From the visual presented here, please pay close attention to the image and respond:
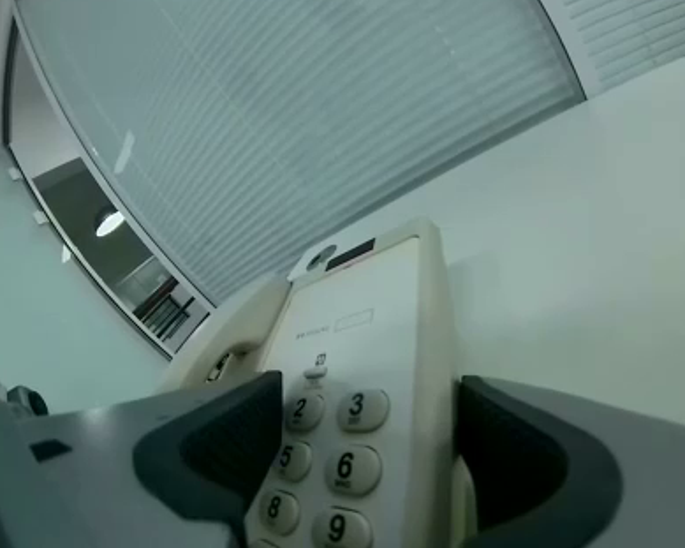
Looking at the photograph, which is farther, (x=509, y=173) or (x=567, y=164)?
(x=509, y=173)

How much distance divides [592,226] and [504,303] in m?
0.091

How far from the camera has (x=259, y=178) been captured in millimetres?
520

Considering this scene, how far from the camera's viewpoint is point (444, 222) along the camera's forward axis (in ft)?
0.924

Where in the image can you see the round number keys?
(347, 469)

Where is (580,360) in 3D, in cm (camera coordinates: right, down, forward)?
(12.2, 4.8, 10.5)

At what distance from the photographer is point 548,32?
21.8 centimetres

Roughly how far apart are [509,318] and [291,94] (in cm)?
46.3

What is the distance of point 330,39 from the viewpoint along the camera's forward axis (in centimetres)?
32.5

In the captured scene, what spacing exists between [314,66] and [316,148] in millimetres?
142

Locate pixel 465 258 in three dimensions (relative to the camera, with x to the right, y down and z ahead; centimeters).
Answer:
(11.0, -1.3, 22.2)

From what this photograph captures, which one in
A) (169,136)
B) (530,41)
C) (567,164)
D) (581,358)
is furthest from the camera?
(169,136)

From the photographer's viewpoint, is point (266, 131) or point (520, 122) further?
point (266, 131)

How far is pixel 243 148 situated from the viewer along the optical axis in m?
0.488

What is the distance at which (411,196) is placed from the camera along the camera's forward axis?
39.6cm

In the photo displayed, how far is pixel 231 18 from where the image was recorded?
0.330m

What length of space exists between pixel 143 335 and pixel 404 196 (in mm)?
1554

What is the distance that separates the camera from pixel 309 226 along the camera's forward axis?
0.558 metres
